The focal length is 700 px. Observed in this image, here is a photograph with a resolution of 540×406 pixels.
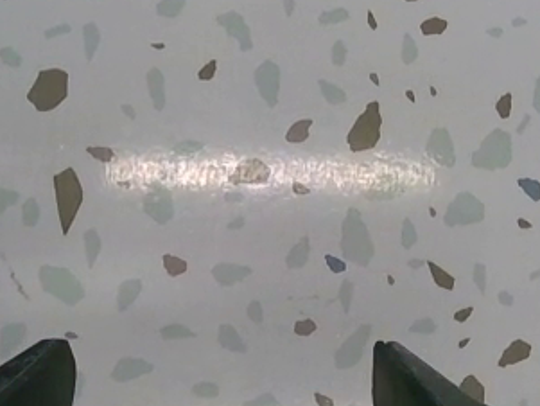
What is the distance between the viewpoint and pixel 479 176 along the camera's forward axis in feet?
1.11

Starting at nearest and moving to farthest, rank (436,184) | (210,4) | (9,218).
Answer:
(9,218) → (210,4) → (436,184)

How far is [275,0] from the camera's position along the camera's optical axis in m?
0.31

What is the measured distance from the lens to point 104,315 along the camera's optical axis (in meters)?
0.29

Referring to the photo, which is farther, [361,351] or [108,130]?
[361,351]

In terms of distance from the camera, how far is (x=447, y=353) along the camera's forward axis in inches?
13.16

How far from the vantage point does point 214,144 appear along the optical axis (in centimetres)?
30.6

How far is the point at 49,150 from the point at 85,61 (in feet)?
0.13

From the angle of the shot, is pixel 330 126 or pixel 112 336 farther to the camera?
pixel 330 126

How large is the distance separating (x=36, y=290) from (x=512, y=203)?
0.740 ft

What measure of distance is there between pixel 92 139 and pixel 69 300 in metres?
0.07

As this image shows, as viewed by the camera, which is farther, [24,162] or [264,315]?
[264,315]

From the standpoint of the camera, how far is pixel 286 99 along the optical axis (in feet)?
1.03

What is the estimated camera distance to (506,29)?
0.34m

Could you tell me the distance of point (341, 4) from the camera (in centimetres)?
32.2

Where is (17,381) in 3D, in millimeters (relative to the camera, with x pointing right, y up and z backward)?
(-41, -29, -111)

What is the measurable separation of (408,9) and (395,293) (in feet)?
0.43

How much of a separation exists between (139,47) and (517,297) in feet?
0.71

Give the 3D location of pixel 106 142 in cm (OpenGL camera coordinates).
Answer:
(-6.8, 2.5, -29.4)

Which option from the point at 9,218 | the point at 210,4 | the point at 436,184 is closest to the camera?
the point at 9,218

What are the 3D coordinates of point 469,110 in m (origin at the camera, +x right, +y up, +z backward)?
(0.095, 0.044, -0.339)

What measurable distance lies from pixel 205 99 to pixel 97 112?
0.151 feet

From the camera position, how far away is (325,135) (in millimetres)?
319
